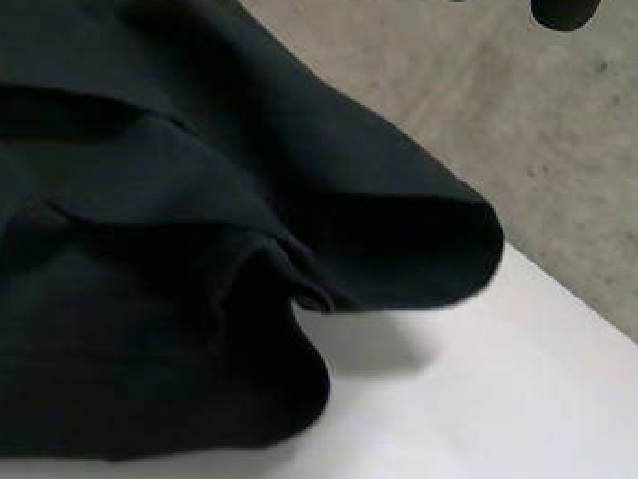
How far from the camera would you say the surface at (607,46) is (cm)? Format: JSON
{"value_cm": 59.6}
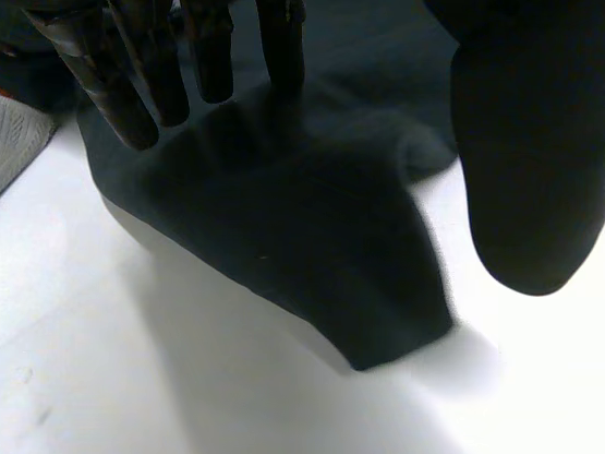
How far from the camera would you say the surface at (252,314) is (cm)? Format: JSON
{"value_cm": 16.5}
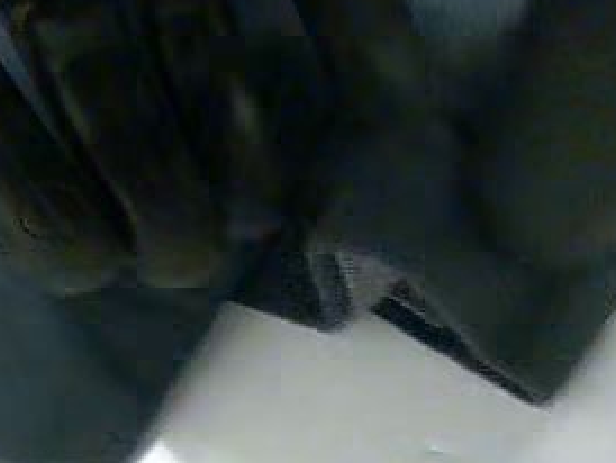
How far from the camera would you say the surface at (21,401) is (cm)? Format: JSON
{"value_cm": 15.3}
